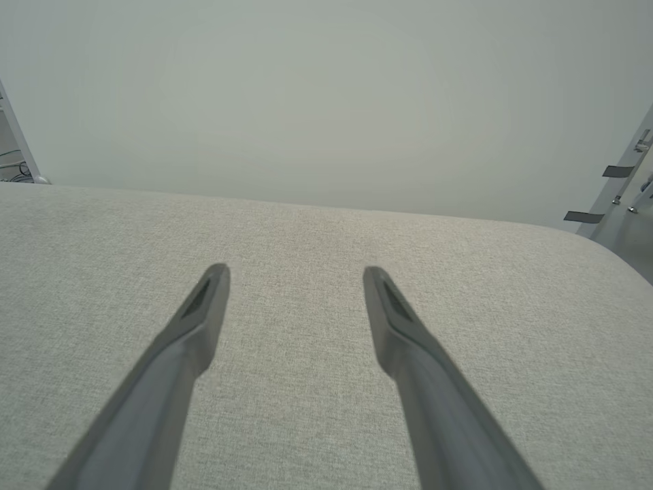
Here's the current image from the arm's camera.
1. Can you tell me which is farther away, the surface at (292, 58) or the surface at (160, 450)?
surface at (292, 58)
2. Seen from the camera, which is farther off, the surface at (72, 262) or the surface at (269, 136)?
surface at (269, 136)
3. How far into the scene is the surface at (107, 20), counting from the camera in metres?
0.506
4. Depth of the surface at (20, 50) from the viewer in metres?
0.540
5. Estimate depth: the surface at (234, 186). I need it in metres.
0.677
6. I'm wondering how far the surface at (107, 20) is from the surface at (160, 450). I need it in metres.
0.700
